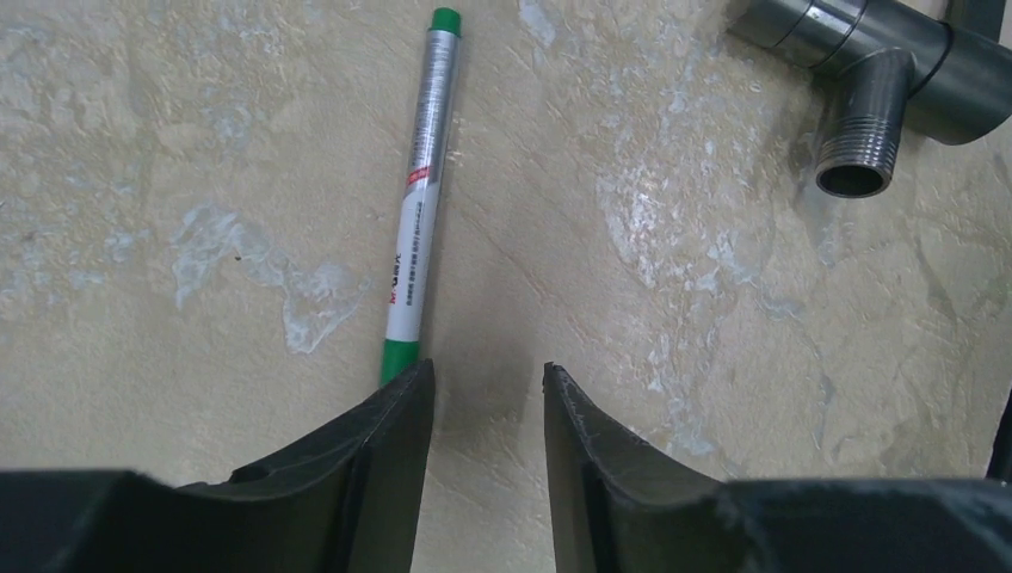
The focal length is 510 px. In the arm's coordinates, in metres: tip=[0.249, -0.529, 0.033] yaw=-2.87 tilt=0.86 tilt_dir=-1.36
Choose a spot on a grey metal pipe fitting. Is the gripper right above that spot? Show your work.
Grey metal pipe fitting: at (884, 72)
Spot straight below the gripper: (484, 367)
Offset right in the picture ≈ 0.116 m
Offset up in the picture ≈ 0.090 m
Picture right, in the arm's axes = (cos(yaw), sin(yaw)) = (cos(-2.87), sin(-2.87)) = (-0.963, -0.268)
Picture up, in the arm's axes = (-sin(yaw), cos(yaw)) = (0.268, -0.963)
Move = offset right * picture right + offset up * picture up = 0.116 * (-0.963, -0.268) + 0.090 * (0.268, -0.963) = (-0.088, -0.118) m
New position = tip + move = (0.249, -0.529) + (-0.088, -0.118) = (0.161, -0.647) m
Length of the move = sqrt((-0.088)^2 + (-0.118)^2) = 0.147 m
Lined up (within 0.02 m)? 0.147 >= 0.02, so no
